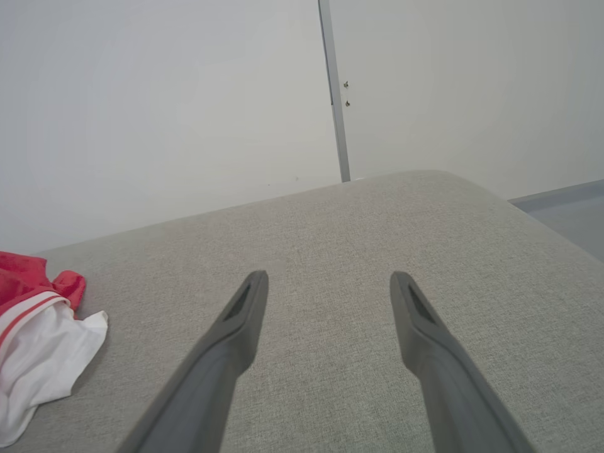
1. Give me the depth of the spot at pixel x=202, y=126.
The spot at pixel x=202, y=126 lies at roughly 0.621 m from the camera.
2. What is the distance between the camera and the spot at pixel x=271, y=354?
Along the camera's viewing axis, the spot at pixel x=271, y=354 is 0.242 m out.
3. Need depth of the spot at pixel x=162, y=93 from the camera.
The camera's distance to the spot at pixel x=162, y=93 comes out to 0.585 m.
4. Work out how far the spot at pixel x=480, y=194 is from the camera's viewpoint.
The distance between the lens and the spot at pixel x=480, y=194 is 0.412 m.
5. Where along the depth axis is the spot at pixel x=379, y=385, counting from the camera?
The photo places the spot at pixel x=379, y=385 at a depth of 0.209 m.
